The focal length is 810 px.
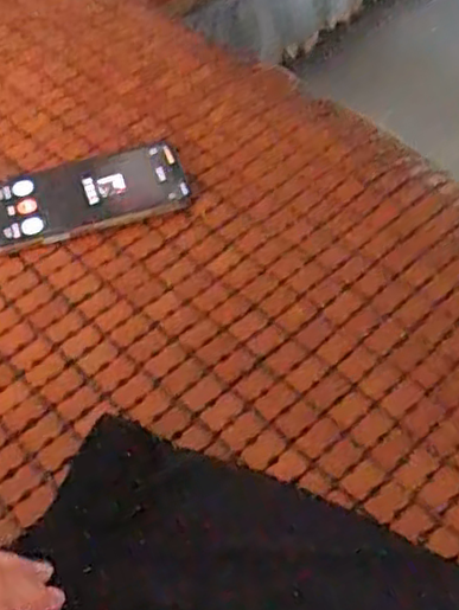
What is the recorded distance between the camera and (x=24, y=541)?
1.519 feet

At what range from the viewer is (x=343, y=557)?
457mm

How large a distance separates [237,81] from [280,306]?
274mm

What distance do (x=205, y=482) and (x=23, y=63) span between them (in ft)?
1.54

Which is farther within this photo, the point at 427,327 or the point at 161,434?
the point at 427,327

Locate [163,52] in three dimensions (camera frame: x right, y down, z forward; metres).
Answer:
(-0.064, -0.244, 0.765)

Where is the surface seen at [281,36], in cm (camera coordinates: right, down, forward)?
(8.3, -42.6, 126.0)

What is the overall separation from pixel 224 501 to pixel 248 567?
0.04 metres

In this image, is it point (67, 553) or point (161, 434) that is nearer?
point (67, 553)

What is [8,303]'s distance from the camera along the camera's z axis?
57.0 cm

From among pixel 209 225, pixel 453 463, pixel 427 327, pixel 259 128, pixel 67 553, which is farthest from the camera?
pixel 259 128

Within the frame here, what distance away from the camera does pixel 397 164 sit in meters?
0.66

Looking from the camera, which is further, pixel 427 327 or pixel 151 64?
pixel 151 64

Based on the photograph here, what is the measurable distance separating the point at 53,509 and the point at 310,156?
35.4 cm

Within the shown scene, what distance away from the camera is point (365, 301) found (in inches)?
22.58

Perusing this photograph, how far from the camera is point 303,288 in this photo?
581 millimetres

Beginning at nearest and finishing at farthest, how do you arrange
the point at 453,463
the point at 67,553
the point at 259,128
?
the point at 67,553
the point at 453,463
the point at 259,128

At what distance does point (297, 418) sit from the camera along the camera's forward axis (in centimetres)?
51.5

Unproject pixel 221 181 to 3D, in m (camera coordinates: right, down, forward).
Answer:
(-0.007, -0.100, 0.649)

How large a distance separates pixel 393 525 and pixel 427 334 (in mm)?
139

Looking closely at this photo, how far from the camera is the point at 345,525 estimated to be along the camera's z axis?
1.538 feet

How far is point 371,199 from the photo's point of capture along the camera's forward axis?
63.7 cm

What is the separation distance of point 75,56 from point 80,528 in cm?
46.9
